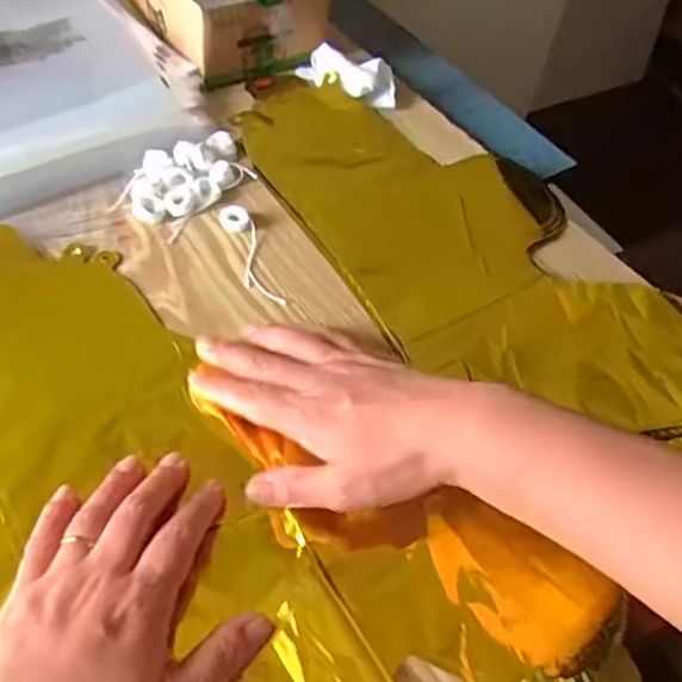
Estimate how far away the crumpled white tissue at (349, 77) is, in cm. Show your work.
Endpoints: (297, 68), (395, 105)
Actual span ≈ 9.1 cm
Span in the image = sqrt((395 - 297)^2 + (105 - 68)^2) = 105 px
Focal length ≈ 700 px
Distance from the camera = focal length * actual span / span in the image = 700 * 9.1 / 105 = 60.7 cm
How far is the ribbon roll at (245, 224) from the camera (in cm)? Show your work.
Endpoints: (237, 205), (279, 305)
Actual span ≈ 7.5 cm
Span in the image = sqrt((279 - 237)^2 + (305 - 205)^2) = 108 px
Distance from the camera = focal length * actual span / span in the image = 700 * 7.5 / 108 = 48.6 cm
